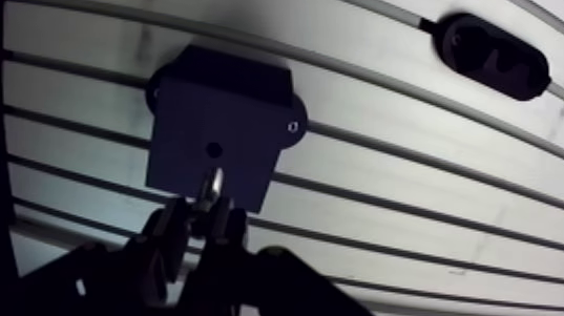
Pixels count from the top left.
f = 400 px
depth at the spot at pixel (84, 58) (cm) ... 27
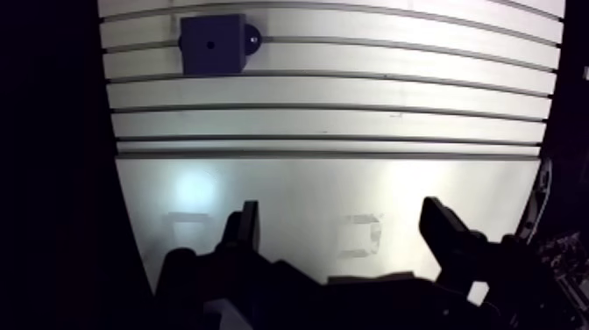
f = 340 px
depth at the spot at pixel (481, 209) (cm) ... 57
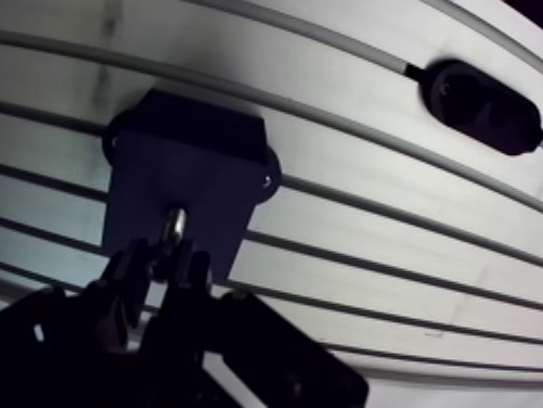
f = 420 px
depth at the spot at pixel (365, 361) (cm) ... 39
